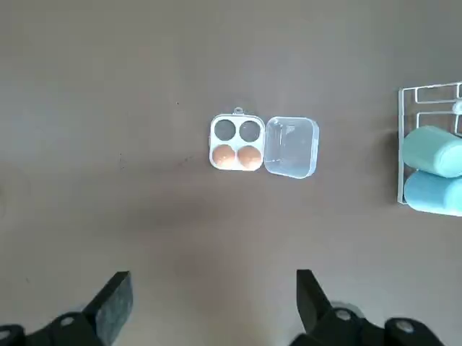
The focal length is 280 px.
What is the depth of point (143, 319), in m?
0.607
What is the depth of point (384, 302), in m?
0.597
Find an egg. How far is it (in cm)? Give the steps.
Position in the image: (249, 155)
Edges: (241, 148), (259, 166)
Apparent size = sqrt((259 - 241)**2 + (166 - 148)**2) = 25 px
True size ~ 4.7 cm
Distance from the camera = focal length * true size / apparent size = 280 * 4.7 / 25 = 52.6 cm
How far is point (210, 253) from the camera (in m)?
0.579
